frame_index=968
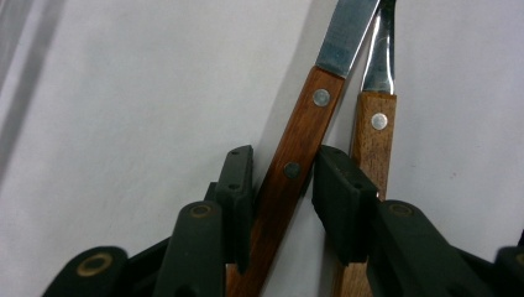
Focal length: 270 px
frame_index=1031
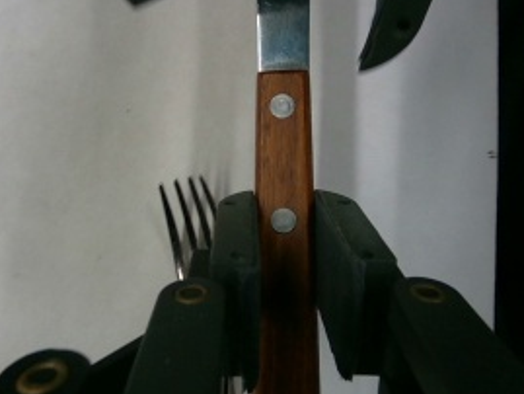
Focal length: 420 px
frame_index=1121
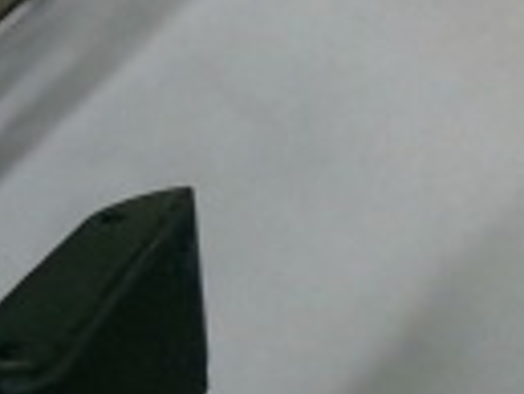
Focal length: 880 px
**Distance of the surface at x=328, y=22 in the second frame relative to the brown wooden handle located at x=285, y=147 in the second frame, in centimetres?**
10.3 centimeters

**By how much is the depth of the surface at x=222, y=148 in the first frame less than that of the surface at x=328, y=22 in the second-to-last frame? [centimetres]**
5.8 centimeters

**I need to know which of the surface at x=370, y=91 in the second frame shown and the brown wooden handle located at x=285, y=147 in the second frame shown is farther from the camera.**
The surface at x=370, y=91 in the second frame shown

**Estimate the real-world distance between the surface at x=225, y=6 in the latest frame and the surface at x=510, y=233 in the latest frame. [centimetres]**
7.4 centimeters

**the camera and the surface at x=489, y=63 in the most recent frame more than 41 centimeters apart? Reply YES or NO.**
NO

